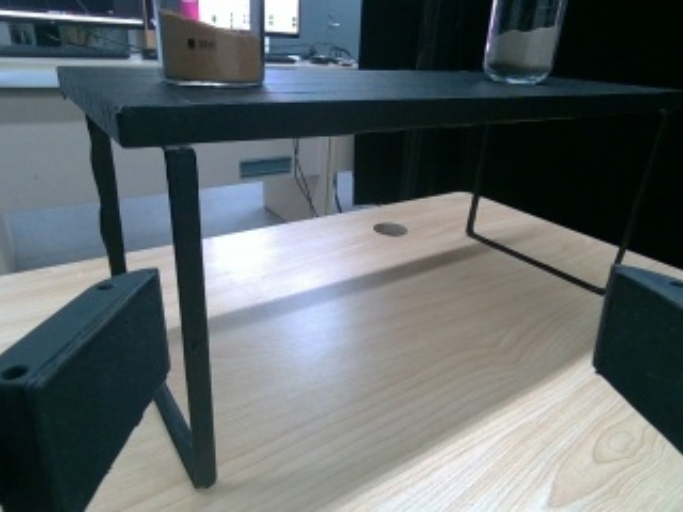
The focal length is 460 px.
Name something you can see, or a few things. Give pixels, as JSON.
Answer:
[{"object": "shelf", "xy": [359, 97]}]

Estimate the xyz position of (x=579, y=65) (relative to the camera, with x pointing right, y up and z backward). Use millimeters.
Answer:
(678, 544, -1330)

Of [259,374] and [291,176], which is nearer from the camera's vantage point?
[259,374]

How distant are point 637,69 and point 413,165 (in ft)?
2.62

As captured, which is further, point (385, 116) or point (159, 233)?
point (159, 233)

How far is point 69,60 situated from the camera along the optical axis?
4.824 feet

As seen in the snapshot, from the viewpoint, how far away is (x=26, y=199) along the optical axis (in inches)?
58.54

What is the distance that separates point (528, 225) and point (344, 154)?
4.437 feet

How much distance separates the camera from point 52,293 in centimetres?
51.6

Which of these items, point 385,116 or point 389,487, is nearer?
point 385,116

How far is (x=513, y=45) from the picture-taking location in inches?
15.40

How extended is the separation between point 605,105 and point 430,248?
1.184 feet

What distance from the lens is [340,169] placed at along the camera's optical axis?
2124 mm

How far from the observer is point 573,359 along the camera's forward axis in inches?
17.89

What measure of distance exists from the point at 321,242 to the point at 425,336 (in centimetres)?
27.5

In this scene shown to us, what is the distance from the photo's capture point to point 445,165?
187.4 cm

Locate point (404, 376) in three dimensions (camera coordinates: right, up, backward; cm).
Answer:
(5.6, -10.7, -41.4)

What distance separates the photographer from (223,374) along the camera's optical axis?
399 millimetres
